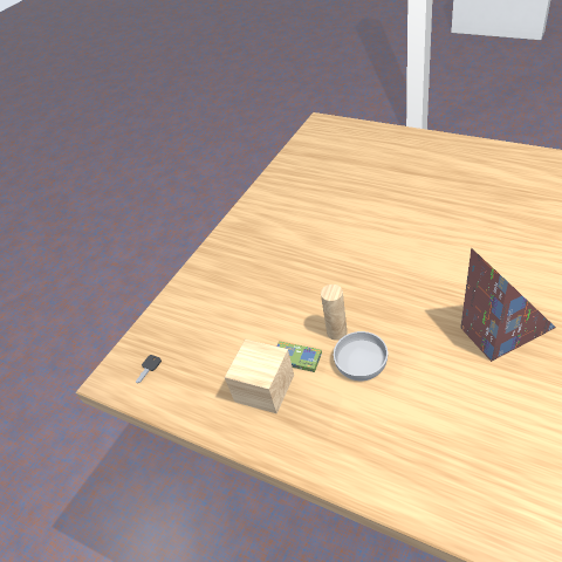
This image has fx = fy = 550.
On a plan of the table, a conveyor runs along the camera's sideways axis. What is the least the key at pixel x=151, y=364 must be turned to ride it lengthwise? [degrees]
62°

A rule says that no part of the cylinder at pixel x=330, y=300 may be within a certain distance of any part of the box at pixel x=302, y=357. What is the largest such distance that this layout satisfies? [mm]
27 mm

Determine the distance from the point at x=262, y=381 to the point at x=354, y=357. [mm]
138 mm

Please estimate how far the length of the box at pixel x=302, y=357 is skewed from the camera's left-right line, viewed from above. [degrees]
21°

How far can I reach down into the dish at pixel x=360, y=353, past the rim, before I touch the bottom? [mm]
14 mm

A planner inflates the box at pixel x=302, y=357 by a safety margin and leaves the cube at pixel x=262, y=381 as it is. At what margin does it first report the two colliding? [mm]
9 mm

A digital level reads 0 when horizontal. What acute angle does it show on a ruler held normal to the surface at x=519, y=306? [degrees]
0°

